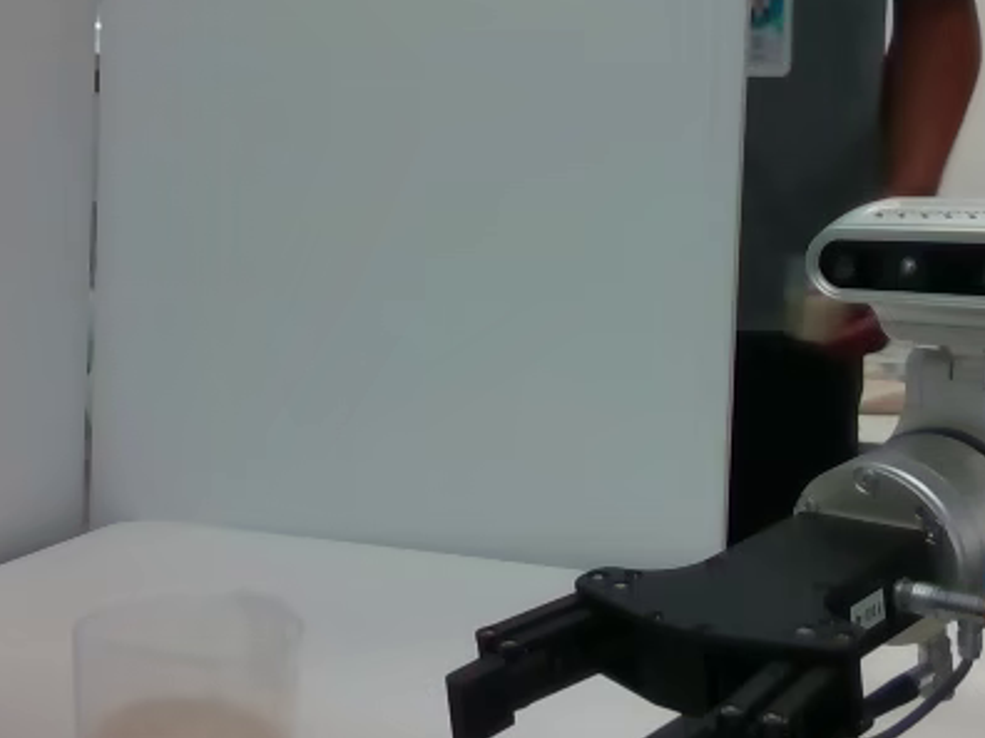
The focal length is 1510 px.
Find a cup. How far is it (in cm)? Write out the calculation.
Pixel: (190, 721)
Endpoints: (78, 724), (292, 724)
Size in pixels = 292 − 78 = 214 px
Actual size ≈ 6.1 cm
Distance = focal length × actual size ÷ size in pixels = 1510 × 6.1 ÷ 214 = 43.0 cm
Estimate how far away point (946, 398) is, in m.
0.457
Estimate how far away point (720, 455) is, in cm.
82.4
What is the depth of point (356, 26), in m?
0.871
